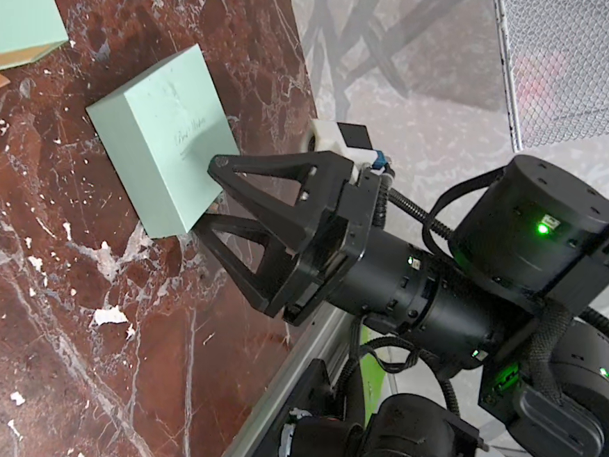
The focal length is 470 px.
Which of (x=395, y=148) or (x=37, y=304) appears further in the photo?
(x=395, y=148)

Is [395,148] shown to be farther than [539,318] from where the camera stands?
Yes

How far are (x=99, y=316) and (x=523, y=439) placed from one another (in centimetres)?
25.5

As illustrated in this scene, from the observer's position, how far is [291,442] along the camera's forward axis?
0.427 metres

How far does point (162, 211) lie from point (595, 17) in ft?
1.558

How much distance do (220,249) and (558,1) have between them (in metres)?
0.429

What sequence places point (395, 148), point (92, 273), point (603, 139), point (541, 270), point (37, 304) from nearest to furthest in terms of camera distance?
point (37, 304) → point (92, 273) → point (541, 270) → point (603, 139) → point (395, 148)

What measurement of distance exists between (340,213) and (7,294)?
19.0 cm

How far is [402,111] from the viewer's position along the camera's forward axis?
0.635 meters

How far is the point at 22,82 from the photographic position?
0.762 ft

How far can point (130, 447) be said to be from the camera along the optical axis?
10.89 inches

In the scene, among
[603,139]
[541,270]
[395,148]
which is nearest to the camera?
[541,270]

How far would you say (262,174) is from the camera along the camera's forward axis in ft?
1.004

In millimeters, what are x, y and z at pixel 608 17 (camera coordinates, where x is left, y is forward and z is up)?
(-275, 547, 187)

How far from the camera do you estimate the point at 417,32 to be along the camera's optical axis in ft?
1.971

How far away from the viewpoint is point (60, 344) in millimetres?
236

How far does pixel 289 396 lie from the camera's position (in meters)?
0.460

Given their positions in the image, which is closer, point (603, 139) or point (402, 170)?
point (603, 139)

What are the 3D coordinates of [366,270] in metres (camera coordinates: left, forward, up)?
(-0.033, 0.303, -0.025)

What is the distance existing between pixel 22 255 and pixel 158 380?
132 millimetres

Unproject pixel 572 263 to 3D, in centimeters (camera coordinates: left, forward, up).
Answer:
(-13.2, 28.8, -1.8)

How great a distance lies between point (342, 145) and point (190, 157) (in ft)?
0.388

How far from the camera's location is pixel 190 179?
12.08 inches
